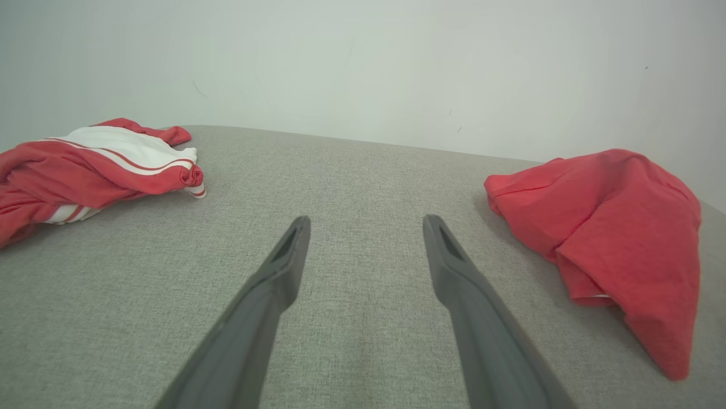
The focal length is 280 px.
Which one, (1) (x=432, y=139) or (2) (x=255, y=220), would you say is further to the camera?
(1) (x=432, y=139)

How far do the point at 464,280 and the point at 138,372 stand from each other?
19.6 centimetres

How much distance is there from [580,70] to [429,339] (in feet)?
2.37

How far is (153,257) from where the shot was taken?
215 mm

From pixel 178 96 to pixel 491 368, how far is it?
0.77m

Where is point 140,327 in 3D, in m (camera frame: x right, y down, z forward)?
(-0.147, 0.073, 0.174)

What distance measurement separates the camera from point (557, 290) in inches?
9.47

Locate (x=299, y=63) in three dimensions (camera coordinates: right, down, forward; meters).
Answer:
(-0.138, -0.325, 0.578)

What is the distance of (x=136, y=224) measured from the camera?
24.0 centimetres

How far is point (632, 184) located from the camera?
210mm

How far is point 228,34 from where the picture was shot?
54.5 cm

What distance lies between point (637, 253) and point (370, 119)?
55.1 cm

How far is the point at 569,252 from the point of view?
0.710 feet

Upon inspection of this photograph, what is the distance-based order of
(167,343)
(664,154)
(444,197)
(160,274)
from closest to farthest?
(167,343)
(160,274)
(444,197)
(664,154)

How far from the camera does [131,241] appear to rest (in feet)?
0.74

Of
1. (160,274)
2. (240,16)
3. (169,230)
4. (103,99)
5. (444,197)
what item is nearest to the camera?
(160,274)

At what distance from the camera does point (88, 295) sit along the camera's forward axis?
7.26 inches

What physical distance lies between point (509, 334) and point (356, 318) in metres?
0.15

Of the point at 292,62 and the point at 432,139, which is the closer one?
the point at 292,62

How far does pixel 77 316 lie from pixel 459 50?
698 millimetres

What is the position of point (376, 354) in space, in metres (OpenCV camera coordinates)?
(0.008, 0.092, 0.182)

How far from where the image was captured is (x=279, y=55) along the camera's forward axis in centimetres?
56.9

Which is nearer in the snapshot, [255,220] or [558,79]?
[255,220]
